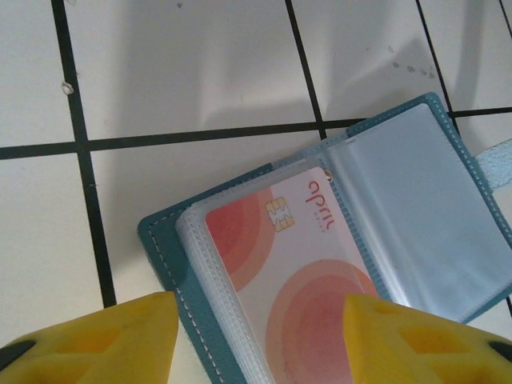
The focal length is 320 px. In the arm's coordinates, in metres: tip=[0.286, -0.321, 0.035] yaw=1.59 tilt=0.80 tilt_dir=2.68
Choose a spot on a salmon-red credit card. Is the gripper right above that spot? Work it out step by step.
Salmon-red credit card: at (296, 280)
Where the gripper would land: (244, 305)
Error right in the picture: about 0.019 m
Error up in the picture: about 0.008 m
Picture right, in the arm's axes = (cos(yaw), sin(yaw)) = (cos(1.59), sin(1.59)) = (-0.019, 1.000)
Picture up, in the arm's axes = (-sin(yaw), cos(yaw)) = (-1.000, -0.019)
Move = error right * picture right + error up * picture up = 0.019 * (-0.019, 1.000) + 0.008 * (-1.000, -0.019) = (-0.008, 0.019) m
Target = tip + move = (0.286, -0.321) + (-0.008, 0.019) = (0.278, -0.302) m
Distance to move = sqrt((-0.008)^2 + 0.019^2) = 0.021 m
Lined up (within 0.02 m)? 0.021 >= 0.02, so no
